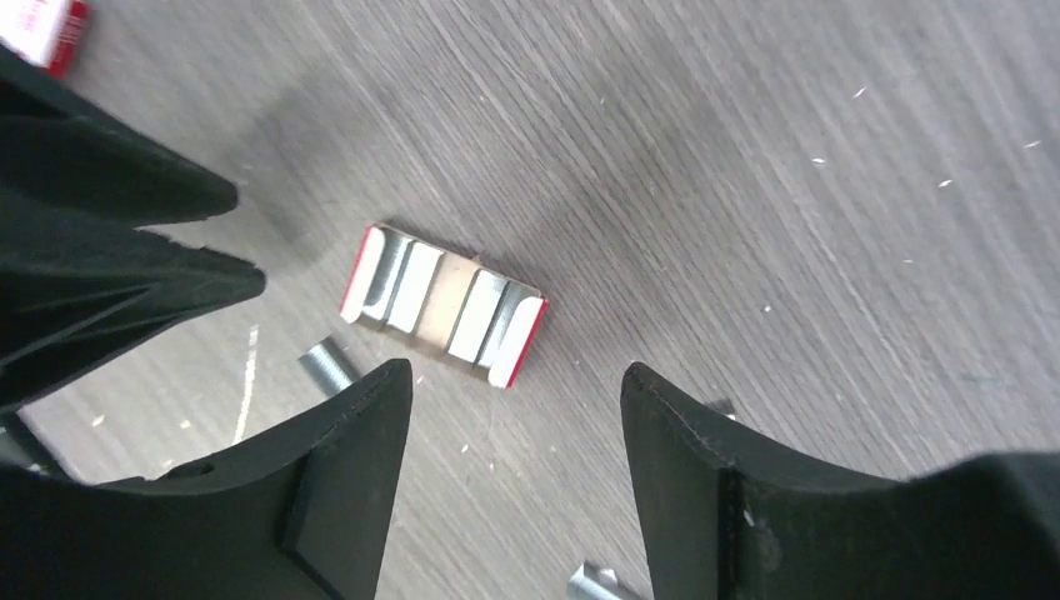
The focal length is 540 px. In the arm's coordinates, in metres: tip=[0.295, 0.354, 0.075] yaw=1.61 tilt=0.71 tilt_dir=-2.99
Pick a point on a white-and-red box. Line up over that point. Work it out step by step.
White-and-red box: at (49, 50)
Where the gripper would land: (529, 331)
Gap right in the image ≈ -0.177 m
Gap up in the image ≈ 0.103 m
Image right, in the arm's axes = (cos(yaw), sin(yaw)) = (cos(1.61), sin(1.61)) = (-0.039, 0.999)
Image up, in the arm's axes = (-sin(yaw), cos(yaw)) = (-0.999, -0.039)
Move = gap right · image right + gap up · image up = -0.177 · (-0.039, 0.999) + 0.103 · (-0.999, -0.039) = (-0.096, -0.181) m
New position = tip + move = (0.295, 0.354) + (-0.096, -0.181) = (0.199, 0.173) m
Length of the move = √((-0.096)² + (-0.181)²) = 0.205 m
Already lined up (within 0.02 m)? 0.205 ≥ 0.02, so no
